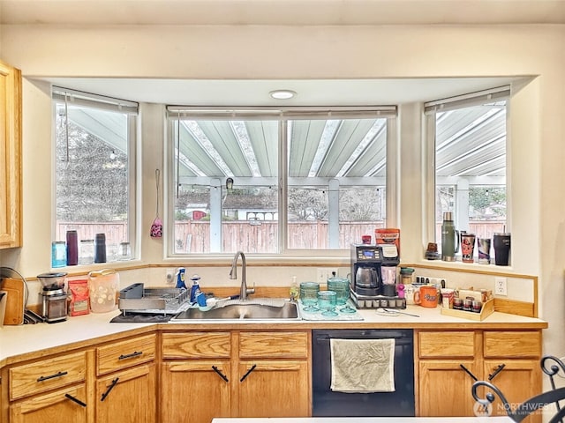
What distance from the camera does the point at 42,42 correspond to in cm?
204

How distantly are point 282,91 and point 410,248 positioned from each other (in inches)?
57.6

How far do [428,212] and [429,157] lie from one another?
42cm

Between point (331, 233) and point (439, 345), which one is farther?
point (331, 233)

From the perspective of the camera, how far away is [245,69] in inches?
81.6

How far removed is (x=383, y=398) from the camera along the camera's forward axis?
1911 millimetres

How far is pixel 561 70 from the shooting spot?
2.01 metres

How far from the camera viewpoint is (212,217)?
2.74m

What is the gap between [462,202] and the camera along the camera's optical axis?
2512 millimetres

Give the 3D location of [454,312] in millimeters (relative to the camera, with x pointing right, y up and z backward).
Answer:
(1006, -592, -2010)

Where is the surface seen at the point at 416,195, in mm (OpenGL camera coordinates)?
(997, 122, -2557)

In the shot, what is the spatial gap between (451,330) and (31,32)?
2992mm

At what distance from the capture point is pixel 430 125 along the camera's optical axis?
2.56m

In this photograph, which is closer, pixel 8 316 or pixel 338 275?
pixel 8 316

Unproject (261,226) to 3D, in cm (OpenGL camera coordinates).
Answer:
(-17, -12, -273)

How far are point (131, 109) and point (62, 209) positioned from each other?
2.82ft

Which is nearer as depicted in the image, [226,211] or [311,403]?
[311,403]

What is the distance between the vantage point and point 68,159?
7.72 ft

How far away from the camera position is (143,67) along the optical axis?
2061mm

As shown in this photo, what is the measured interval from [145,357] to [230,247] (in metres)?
1.04

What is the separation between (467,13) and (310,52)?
3.06 ft
